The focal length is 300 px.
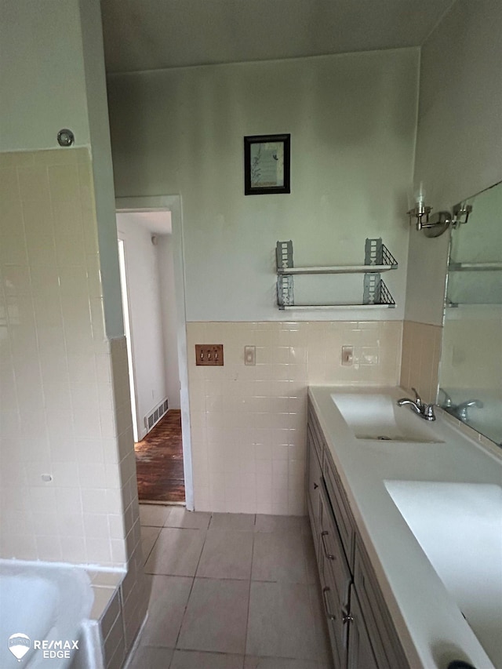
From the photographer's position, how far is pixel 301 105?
1.73 meters

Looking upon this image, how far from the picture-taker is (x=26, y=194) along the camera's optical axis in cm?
110

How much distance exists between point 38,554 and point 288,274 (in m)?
1.83

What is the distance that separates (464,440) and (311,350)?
91 centimetres

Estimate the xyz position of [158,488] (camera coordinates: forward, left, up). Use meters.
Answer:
(2.42, 0.75, -1.24)

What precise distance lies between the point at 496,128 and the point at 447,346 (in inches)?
33.9

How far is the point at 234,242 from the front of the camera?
1.86 m

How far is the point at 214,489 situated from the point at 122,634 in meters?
0.92

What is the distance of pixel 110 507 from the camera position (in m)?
1.25

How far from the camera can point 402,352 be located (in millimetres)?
1839

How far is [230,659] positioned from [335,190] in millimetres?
2339

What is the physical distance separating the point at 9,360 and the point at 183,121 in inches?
62.9

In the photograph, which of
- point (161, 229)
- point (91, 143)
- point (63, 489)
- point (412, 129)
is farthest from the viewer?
point (161, 229)

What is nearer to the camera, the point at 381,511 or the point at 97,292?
the point at 381,511

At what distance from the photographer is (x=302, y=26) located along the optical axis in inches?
58.1

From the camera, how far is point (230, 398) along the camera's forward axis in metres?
2.00

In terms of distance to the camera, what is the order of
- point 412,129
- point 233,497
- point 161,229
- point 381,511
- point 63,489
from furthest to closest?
point 161,229
point 233,497
point 412,129
point 63,489
point 381,511

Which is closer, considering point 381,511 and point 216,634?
point 381,511

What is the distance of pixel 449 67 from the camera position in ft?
4.47

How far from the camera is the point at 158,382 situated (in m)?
3.87

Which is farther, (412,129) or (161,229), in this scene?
(161,229)

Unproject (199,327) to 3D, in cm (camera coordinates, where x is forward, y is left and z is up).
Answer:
(195, 33, 5)

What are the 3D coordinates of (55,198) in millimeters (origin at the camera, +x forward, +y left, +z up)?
(1092, 711, 493)
